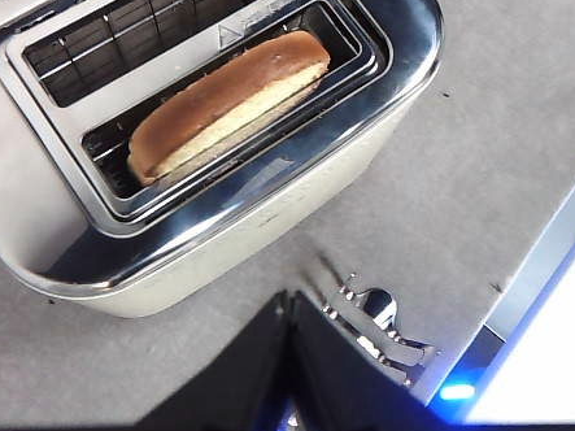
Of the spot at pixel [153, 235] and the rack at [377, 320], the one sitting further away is the rack at [377, 320].
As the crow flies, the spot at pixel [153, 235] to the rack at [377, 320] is two hundred thirty-three millimetres.
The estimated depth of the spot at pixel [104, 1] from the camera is two hundred eighty-nine millimetres.
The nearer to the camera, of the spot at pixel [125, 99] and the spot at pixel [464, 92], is the spot at pixel [125, 99].
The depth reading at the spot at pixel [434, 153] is four hundred eighty-one millimetres.
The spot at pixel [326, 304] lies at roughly four hundred forty-five millimetres from the camera.
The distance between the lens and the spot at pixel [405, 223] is four hundred sixty-five millimetres.
